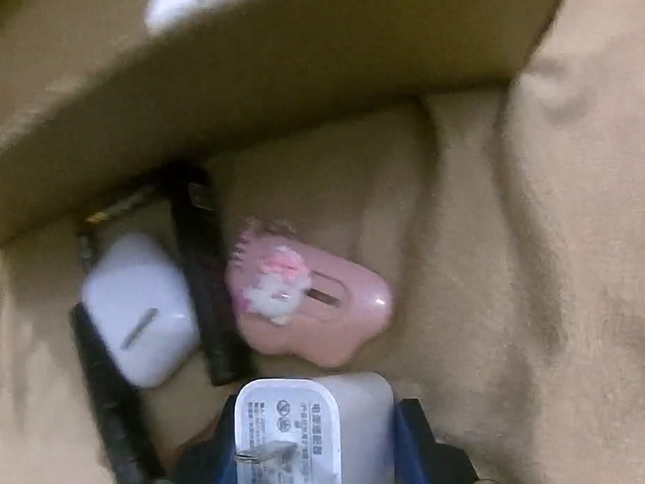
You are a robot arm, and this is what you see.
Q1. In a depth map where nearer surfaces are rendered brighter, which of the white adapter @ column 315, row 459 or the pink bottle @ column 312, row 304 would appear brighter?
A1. the white adapter

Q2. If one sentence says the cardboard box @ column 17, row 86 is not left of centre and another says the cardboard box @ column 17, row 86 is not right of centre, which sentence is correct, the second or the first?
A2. the second

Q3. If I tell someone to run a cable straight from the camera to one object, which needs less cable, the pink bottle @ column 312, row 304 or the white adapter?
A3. the white adapter

